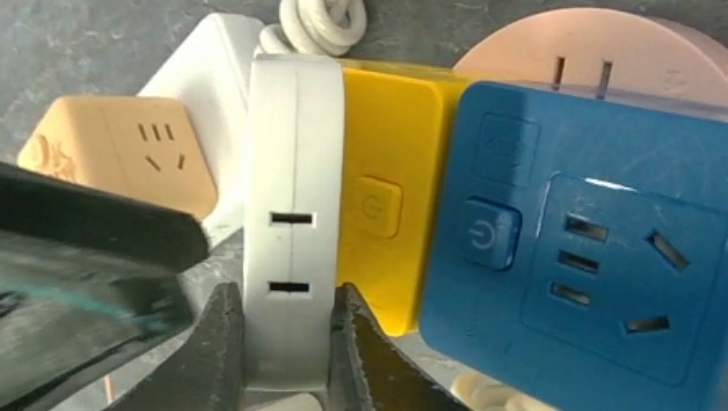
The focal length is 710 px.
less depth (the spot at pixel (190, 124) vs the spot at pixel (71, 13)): The spot at pixel (190, 124)
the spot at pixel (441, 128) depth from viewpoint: 158mm
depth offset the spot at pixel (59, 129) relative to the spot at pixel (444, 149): 103mm
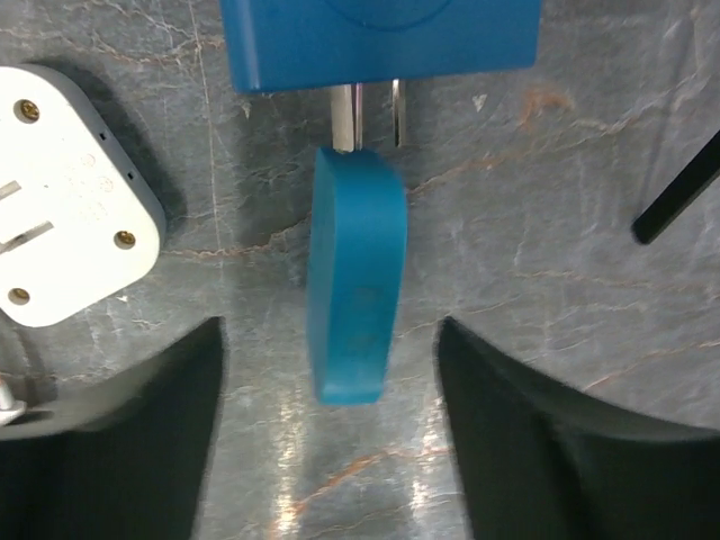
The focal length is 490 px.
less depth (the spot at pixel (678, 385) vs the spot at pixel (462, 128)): The spot at pixel (462, 128)
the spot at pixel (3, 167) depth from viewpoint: 121mm
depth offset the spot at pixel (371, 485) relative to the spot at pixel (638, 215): 36mm
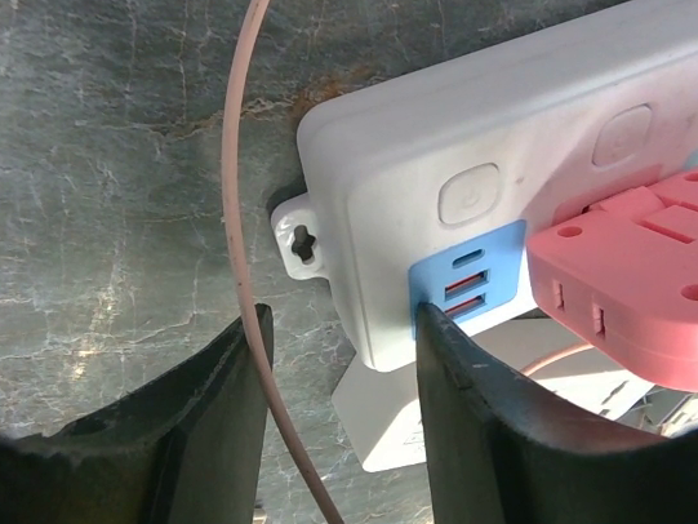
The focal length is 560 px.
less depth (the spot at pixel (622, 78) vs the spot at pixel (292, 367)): The spot at pixel (622, 78)
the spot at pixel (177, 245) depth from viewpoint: 141mm
